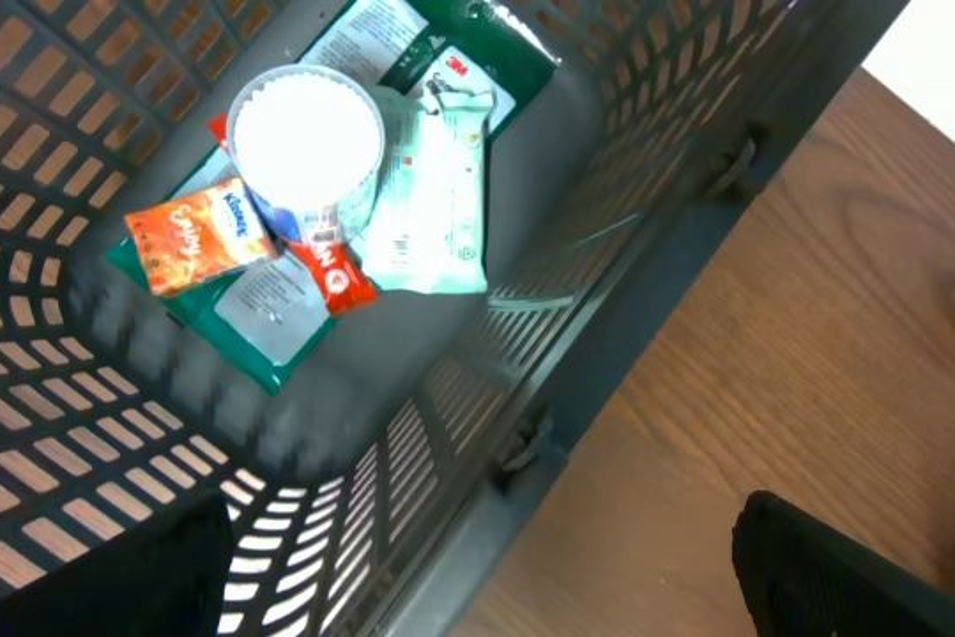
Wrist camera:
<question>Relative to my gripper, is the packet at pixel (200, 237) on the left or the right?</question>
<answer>From what I can see, left.</answer>
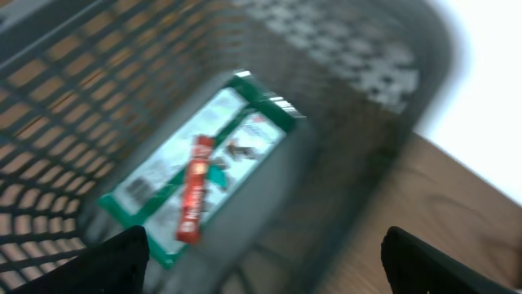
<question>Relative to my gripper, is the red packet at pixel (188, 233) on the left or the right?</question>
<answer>From what I can see, left.</answer>
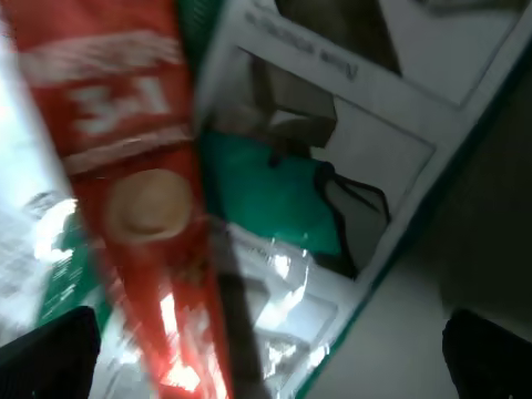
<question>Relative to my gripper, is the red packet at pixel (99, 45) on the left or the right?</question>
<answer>From what I can see, left.</answer>
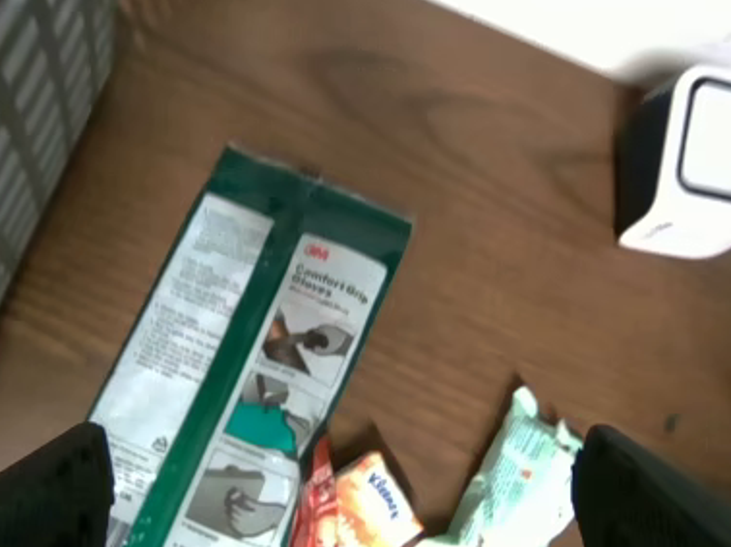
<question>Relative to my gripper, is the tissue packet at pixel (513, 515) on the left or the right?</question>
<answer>From what I can see, right.</answer>
